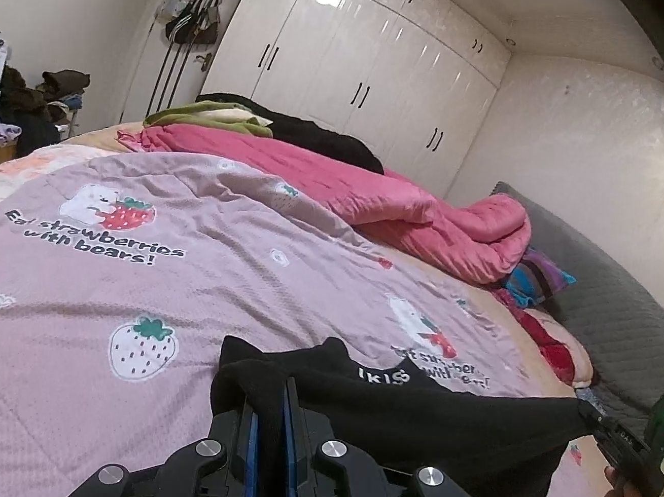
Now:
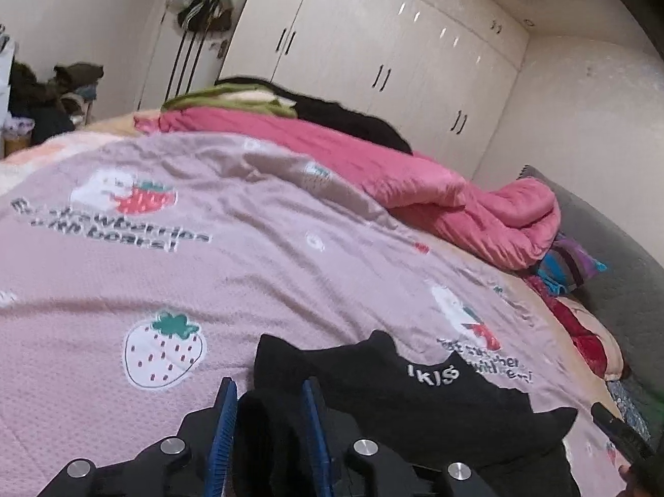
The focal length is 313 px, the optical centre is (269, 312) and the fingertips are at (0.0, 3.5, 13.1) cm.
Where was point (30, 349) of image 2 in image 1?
[28, 344]
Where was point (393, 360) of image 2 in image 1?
[346, 364]
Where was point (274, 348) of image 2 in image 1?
[237, 349]
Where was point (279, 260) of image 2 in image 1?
[245, 273]
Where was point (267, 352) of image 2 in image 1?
[230, 352]
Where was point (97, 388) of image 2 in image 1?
[87, 378]
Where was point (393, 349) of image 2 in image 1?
[346, 354]
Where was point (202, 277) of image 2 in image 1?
[176, 288]
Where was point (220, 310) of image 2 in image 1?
[191, 316]
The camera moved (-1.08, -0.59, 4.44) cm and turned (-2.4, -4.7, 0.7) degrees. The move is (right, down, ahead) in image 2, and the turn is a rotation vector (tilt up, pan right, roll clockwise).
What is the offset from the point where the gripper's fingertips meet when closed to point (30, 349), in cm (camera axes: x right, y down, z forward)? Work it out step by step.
In image 1: (28, 344)
Lens distortion: too large to triangulate
Estimated depth ≈ 17.3 cm
Right of the camera ≈ -17.0 cm
Down from the camera ≈ 2.7 cm
Offset = (right, down, depth) − fingertips = (-17.0, 2.7, 17.3) − (0.0, 3.5, 13.1) = (-17.0, -0.8, 4.2) cm
Is that point where the fingertips would close? no
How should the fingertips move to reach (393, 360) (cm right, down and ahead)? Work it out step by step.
In image 1: (346, 364)
Lens distortion: too large to triangulate
Estimated depth ≈ 29.1 cm
Right of the camera ≈ 12.4 cm
Down from the camera ≈ 4.8 cm
Offset = (right, down, depth) − fingertips = (12.4, 4.8, 29.1) − (0.0, 3.5, 13.1) = (12.4, 1.3, 16.0) cm
Is that point where the fingertips would close? no
